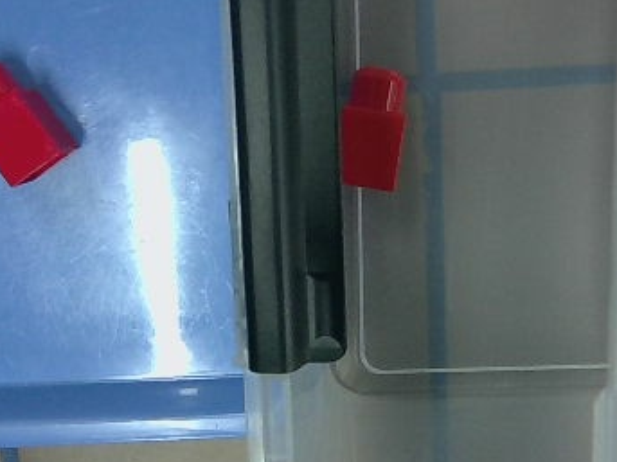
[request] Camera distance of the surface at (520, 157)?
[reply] 42.9 cm
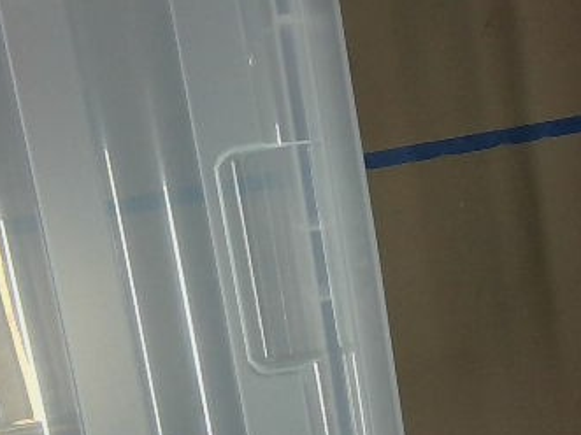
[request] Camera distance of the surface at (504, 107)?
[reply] 47.2 cm
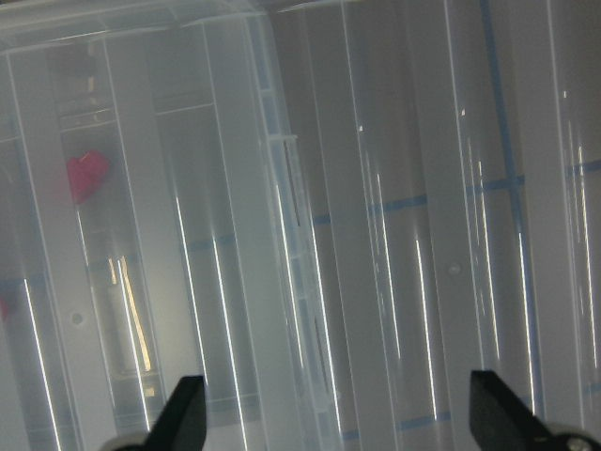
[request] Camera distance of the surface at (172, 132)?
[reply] 44.1 cm
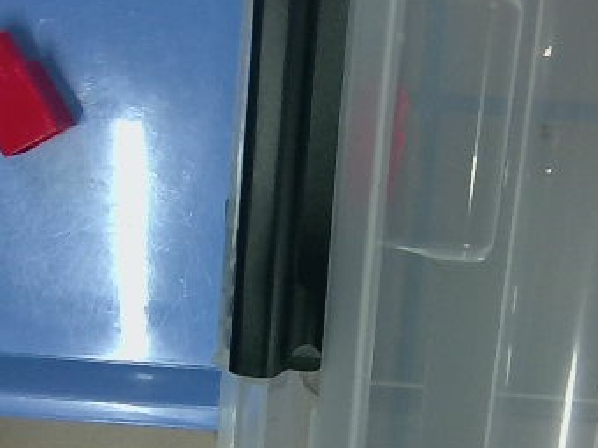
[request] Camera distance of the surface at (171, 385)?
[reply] 43.1 cm
